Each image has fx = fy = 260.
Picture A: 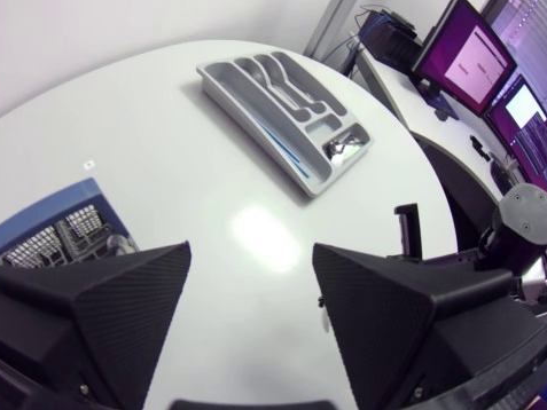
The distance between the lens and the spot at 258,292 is 35.9 cm.
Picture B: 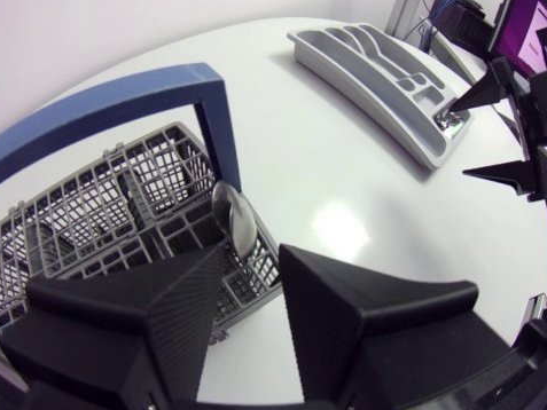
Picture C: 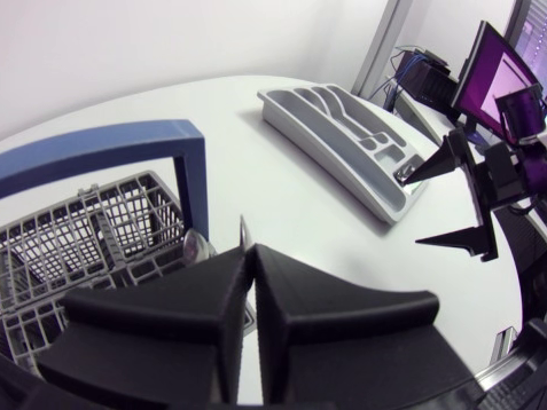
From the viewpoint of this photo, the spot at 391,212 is 38.3 cm away.
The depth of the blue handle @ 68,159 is 6.2 cm.
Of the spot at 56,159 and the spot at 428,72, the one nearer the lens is the spot at 56,159.
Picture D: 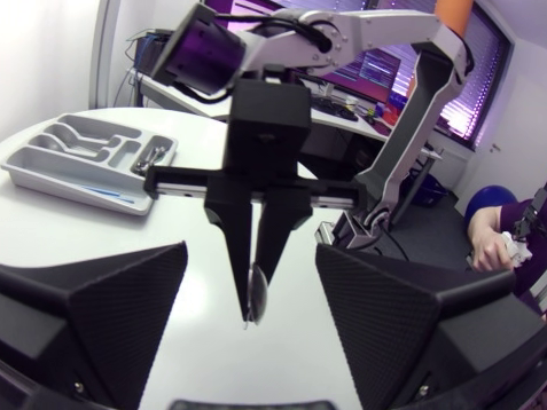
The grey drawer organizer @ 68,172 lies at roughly 41.2 cm from the camera.
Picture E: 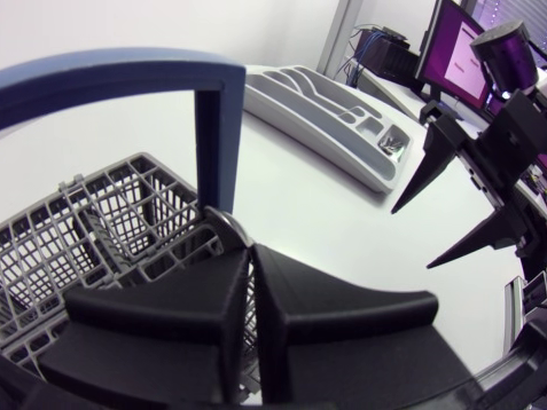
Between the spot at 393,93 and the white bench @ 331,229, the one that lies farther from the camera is the spot at 393,93.
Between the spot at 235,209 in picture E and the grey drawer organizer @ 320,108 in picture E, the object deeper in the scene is the grey drawer organizer @ 320,108 in picture E.
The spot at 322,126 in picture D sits 224.7 cm from the camera.
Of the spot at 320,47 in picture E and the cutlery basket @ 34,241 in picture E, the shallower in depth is the cutlery basket @ 34,241 in picture E.
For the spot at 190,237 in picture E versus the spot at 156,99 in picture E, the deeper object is the spot at 156,99 in picture E.
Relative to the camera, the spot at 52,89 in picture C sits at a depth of 32.8 cm.
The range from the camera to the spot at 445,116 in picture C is 110.9 cm.
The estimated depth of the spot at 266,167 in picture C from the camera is 42.4 cm.
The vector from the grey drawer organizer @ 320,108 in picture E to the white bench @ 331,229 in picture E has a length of 25.1 cm.
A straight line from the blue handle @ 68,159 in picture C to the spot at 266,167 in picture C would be 36.8 cm long.
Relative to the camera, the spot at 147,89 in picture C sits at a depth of 51.0 cm.
